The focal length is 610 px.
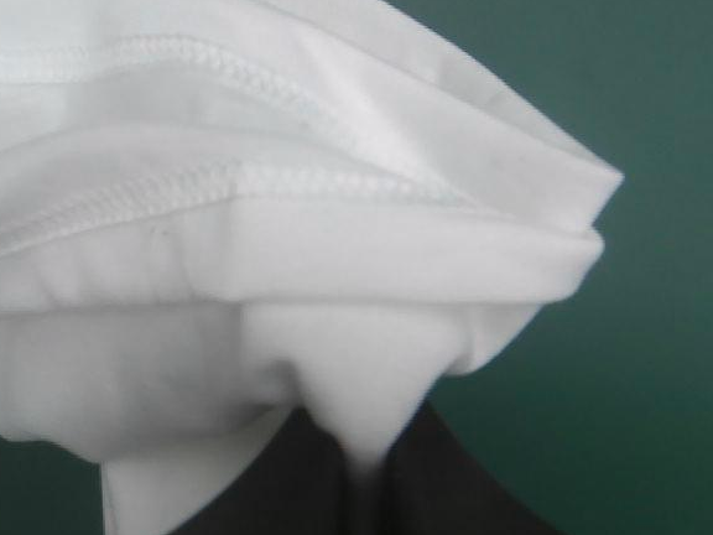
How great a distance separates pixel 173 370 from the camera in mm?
135

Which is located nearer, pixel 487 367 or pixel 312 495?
pixel 312 495

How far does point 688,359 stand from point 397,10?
13.9 cm

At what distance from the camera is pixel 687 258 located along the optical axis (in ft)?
0.612

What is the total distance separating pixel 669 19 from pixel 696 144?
0.036 m

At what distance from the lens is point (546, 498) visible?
211 millimetres

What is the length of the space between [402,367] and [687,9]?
0.135 meters

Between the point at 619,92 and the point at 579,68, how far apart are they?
1.3 cm

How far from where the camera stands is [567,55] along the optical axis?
175 millimetres

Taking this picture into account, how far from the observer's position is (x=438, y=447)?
0.288 feet

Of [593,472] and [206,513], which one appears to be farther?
[593,472]

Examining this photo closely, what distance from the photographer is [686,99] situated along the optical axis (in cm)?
17.5

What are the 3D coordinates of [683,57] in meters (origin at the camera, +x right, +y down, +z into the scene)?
(0.092, -0.059, 0.172)

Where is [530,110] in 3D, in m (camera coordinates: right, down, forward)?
(0.051, -0.046, 0.177)

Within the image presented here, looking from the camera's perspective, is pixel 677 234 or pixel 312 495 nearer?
pixel 312 495

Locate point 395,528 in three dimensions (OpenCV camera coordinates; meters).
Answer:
(0.005, 0.030, 0.073)

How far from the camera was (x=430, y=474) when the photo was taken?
3.15 inches

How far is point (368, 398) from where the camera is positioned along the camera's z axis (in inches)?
4.14

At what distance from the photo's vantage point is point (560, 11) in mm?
172

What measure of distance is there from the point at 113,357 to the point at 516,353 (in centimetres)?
12.3

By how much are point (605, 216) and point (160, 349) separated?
5.21 inches
